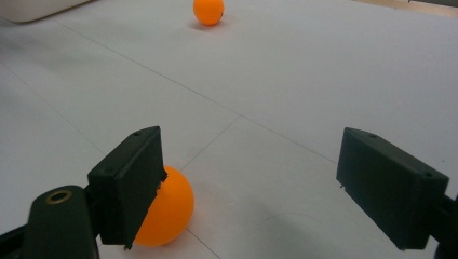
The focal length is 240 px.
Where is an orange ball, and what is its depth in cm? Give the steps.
Pixel: (165, 221)
Edges: (156, 245), (184, 176)
Apparent span = √((184 − 156)² + (245 − 176)²) = 74 px
Physical span ≈ 3.6 cm
Distance = focal length × physical span / apparent span = 240 × 3.6 / 74 = 11.7 cm
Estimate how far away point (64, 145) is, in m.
0.179
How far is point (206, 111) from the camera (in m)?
0.198
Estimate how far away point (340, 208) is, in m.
0.137
